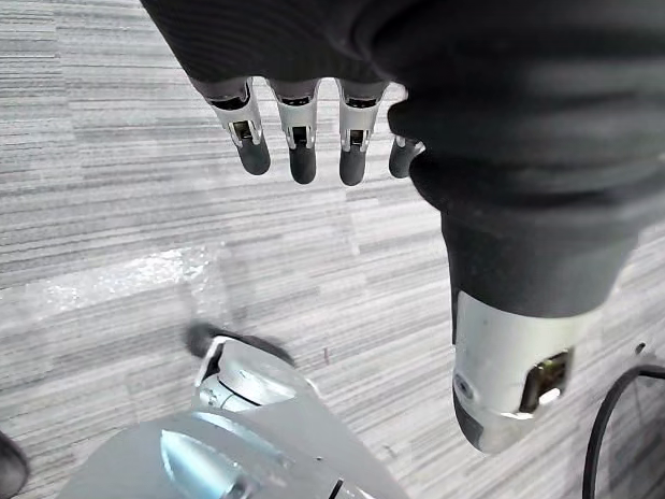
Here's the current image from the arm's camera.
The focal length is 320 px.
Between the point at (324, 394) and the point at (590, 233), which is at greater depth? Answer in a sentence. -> Of the pair the point at (324, 394) and the point at (590, 233), the one farther out is the point at (324, 394).
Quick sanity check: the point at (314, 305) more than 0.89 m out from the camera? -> No
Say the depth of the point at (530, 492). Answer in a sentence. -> Seen from the camera, the point at (530, 492) lies at a depth of 0.845 m.
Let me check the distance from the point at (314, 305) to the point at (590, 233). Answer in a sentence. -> The real-world distance between the point at (314, 305) and the point at (590, 233) is approximately 0.579 m.
